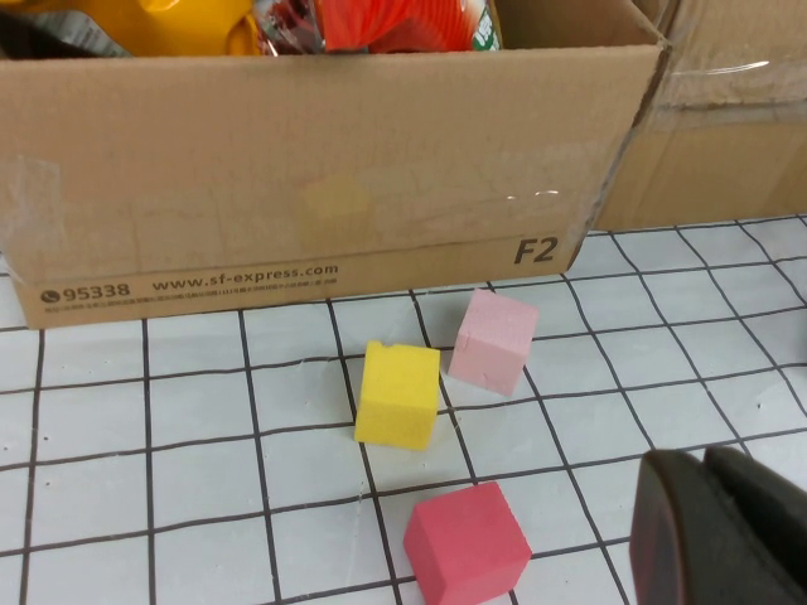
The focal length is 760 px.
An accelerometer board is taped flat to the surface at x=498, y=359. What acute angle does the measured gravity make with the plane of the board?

1 deg

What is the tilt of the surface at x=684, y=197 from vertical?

6 deg

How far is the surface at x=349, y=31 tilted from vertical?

44 deg

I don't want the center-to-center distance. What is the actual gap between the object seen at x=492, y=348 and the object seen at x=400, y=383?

2.1cm

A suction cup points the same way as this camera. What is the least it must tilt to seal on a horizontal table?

44 deg

